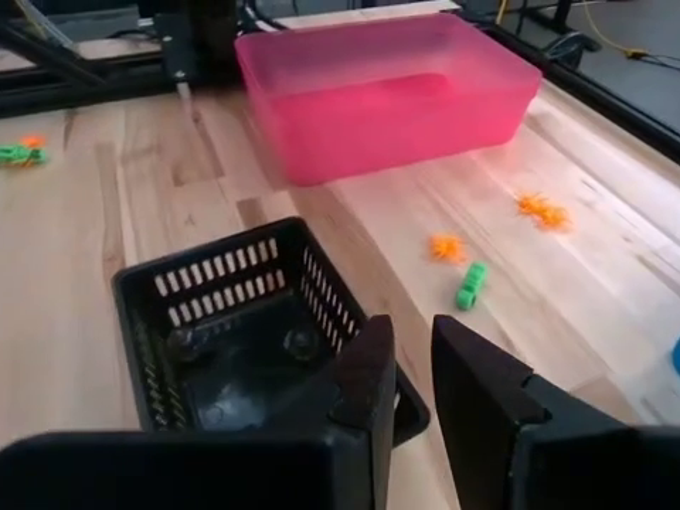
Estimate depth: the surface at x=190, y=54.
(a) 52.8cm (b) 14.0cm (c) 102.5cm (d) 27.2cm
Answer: a
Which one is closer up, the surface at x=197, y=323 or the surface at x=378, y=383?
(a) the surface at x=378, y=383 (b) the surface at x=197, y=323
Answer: a
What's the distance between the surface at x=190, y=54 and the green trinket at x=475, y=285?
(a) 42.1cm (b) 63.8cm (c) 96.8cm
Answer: a
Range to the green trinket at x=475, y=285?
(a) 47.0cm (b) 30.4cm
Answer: b
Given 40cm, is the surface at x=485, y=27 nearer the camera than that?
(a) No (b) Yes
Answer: a
